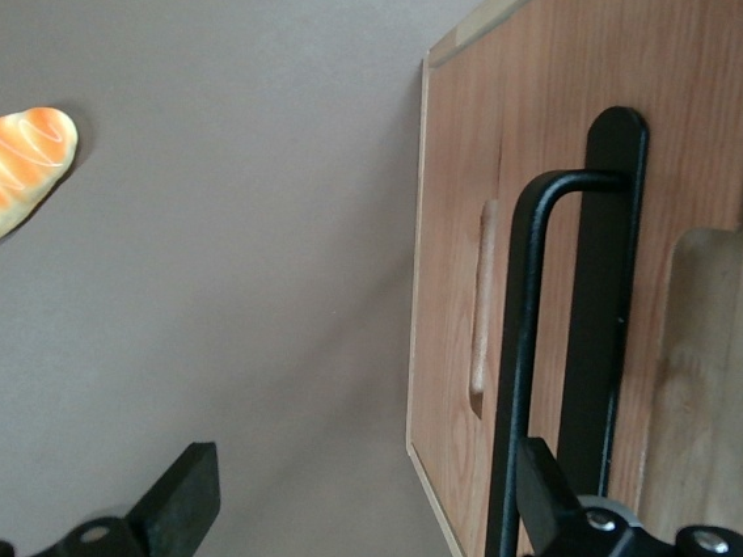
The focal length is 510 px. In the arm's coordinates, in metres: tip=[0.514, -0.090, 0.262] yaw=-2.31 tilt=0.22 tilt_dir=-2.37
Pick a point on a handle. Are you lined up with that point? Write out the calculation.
Handle: at (514, 372)
Where the gripper would land: (317, 273)
Error right in the picture ≈ 0.046 m
Error up in the picture ≈ 0.018 m (measured in the arm's xy plane; from this camera angle, the point appears below the landing spot)
Picture right, in the arm's axes = (cos(yaw), sin(yaw)) = (cos(-2.31), sin(-2.31)) = (-0.674, -0.739)
Picture up, in the arm's axes = (-sin(yaw), cos(yaw)) = (0.739, -0.674)
Move = error right × picture right + error up × picture up = 0.046 × (-0.674, -0.739) + 0.018 × (0.739, -0.674) = (-0.018, -0.046) m
New position = tip + move = (0.514, -0.090) + (-0.018, -0.046) = (0.496, -0.136) m
Length of the move = √((-0.018)² + (-0.046)²) = 0.049 m
Lined up (within 0.02 m)? 0.049 ≥ 0.02, so no
